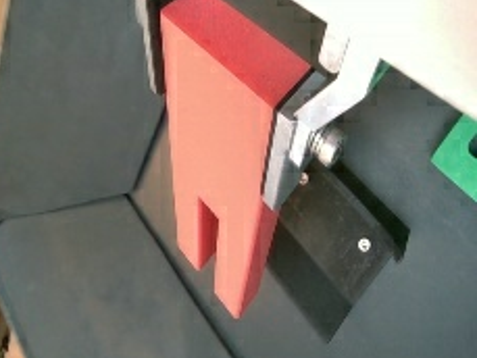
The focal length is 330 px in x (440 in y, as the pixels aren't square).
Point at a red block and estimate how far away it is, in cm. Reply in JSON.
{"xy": [226, 78], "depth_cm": 11.3}
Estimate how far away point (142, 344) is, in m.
0.424
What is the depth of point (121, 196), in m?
0.507
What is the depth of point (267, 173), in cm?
11.7
